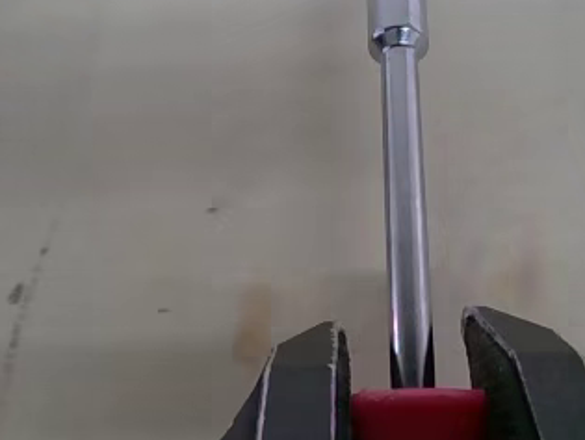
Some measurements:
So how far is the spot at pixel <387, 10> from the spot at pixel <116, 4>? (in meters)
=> About 0.07 meters
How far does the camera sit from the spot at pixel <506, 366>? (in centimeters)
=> About 8 centimeters
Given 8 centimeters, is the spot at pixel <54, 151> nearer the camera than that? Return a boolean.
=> False
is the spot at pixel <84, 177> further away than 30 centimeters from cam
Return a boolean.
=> False
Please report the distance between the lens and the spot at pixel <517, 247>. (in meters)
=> About 0.12 meters
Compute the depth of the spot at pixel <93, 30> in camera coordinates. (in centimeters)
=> About 16 centimeters
